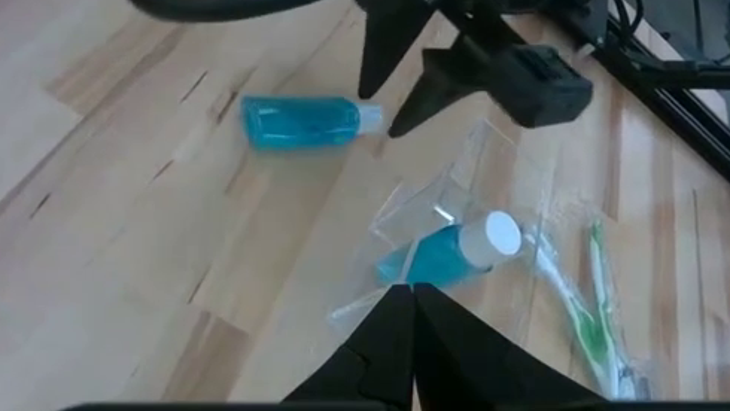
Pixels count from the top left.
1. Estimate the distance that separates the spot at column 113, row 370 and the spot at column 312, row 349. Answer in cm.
They're about 9.5 centimeters apart.
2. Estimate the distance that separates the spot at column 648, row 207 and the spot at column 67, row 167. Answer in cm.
They're about 51.1 centimeters apart.
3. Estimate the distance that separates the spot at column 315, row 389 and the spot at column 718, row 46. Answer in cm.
They're about 385.8 centimeters apart.
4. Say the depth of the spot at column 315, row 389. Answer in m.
Maybe 0.060 meters.
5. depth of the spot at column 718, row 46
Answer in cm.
302.4 centimeters.
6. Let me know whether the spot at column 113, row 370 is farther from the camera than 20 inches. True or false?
False.
